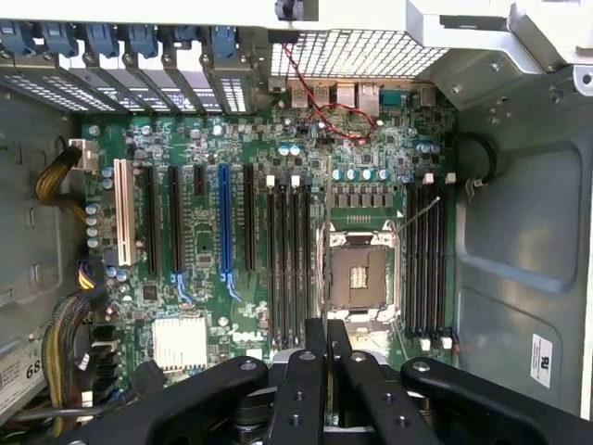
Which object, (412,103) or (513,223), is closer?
(513,223)

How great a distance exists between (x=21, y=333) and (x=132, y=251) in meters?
0.092

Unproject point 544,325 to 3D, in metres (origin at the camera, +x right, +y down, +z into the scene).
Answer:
(0.158, 0.063, 0.229)

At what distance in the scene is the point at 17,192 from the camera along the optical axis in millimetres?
232

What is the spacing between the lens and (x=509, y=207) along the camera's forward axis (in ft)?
0.864

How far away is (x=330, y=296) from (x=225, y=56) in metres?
0.213

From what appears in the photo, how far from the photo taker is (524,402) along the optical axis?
84 millimetres

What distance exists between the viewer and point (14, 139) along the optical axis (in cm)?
23.0

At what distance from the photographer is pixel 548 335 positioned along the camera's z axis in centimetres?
22.5

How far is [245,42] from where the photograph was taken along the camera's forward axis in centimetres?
19.8

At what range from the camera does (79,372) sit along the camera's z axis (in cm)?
24.6

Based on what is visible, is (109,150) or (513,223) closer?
(513,223)

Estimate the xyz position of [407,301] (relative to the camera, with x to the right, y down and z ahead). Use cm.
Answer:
(10.2, 6.9, 33.3)

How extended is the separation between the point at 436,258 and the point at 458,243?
24 mm

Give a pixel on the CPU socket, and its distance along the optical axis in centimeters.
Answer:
[358,278], 32.9 centimeters

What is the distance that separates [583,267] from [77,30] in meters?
0.293

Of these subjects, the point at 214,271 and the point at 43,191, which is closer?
the point at 43,191

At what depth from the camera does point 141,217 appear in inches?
12.10
